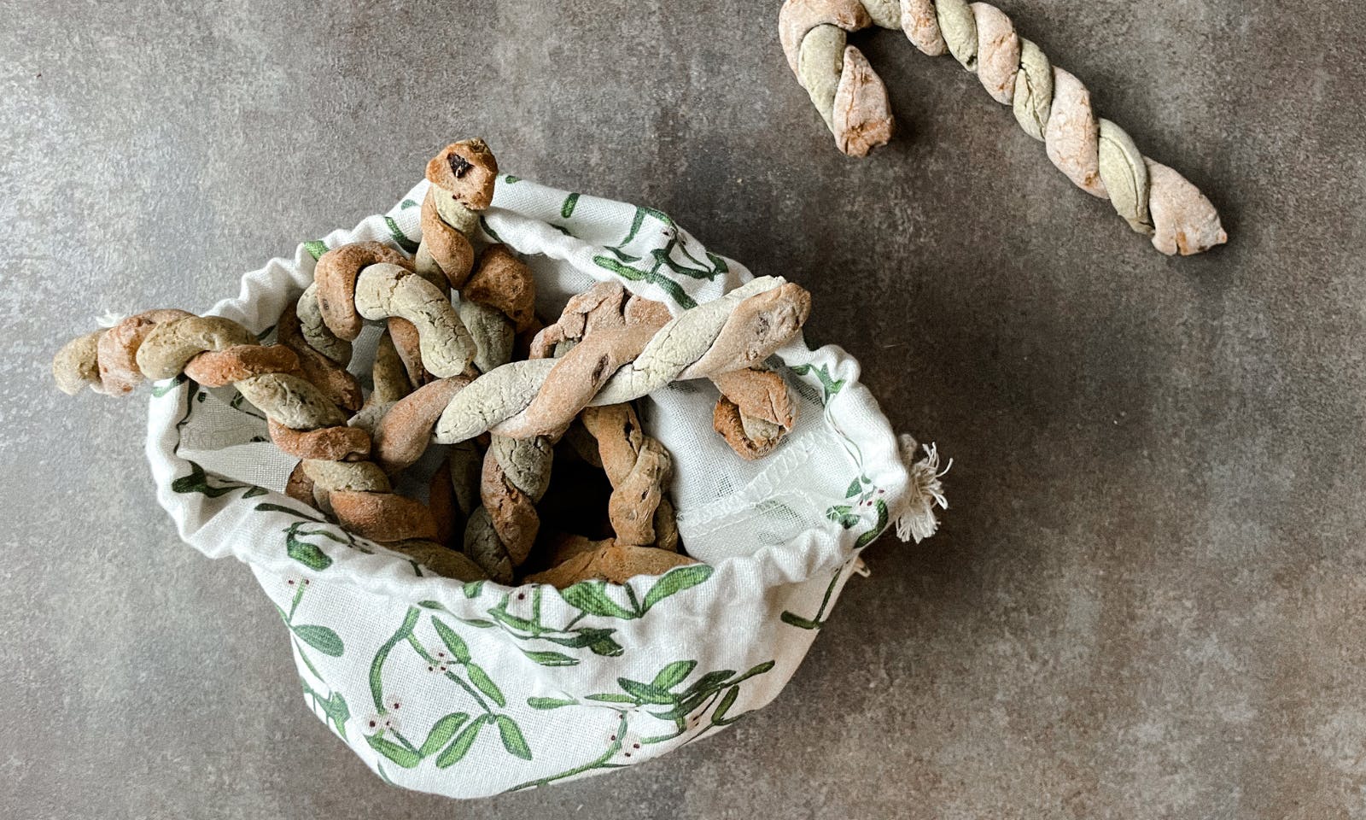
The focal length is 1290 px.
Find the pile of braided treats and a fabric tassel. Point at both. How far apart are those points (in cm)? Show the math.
Pile of braided treats: at (473, 396), depth ≈ 36.8 cm
Fabric tassel: at (921, 492), depth ≈ 38.1 cm
Offset across the image ≈ 13.3 cm
Depth offset = 38.1 - 36.8 = 1.3 cm
Total distance = √(offset across the image² + depth offset²) = √(13.3² + 1.3²) = 13.4 cm
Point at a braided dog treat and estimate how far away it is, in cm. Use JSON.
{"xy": [280, 407], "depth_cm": 35.6}
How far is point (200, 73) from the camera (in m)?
0.50
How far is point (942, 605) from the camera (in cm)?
47.2
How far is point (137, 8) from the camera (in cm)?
49.8
